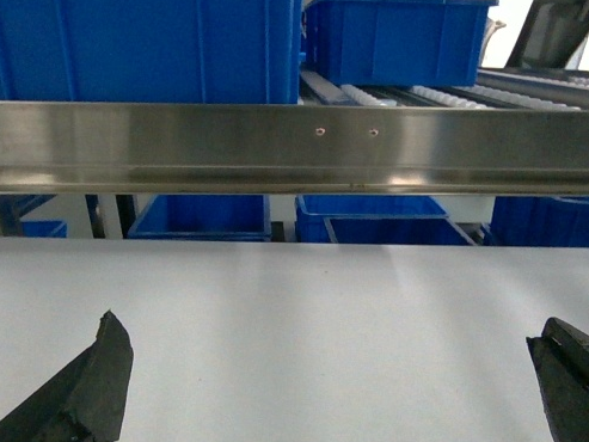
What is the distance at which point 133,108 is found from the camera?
1.632 feet

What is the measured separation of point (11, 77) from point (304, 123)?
11.99 inches

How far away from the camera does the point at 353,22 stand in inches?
37.58

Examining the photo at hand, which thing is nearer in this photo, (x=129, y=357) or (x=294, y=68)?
(x=129, y=357)

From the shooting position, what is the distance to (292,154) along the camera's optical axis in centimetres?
53.1

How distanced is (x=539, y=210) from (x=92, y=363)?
983 mm

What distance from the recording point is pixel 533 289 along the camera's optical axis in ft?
1.839

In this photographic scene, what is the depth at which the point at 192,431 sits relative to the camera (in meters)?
0.376

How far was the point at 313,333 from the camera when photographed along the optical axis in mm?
479

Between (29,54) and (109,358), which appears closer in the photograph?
(109,358)

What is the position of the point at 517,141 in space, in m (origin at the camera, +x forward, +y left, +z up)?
(0.553, -0.253, 0.090)

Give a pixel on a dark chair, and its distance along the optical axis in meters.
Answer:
(557, 20), 2.000 meters

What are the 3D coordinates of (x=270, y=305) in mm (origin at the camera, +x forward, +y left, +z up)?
(516, 26, -90)

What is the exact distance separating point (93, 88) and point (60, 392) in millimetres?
490

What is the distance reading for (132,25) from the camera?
483mm

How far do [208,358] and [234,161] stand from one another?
0.210 meters

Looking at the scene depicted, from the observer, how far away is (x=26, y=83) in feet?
1.655

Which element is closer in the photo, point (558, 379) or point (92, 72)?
point (558, 379)
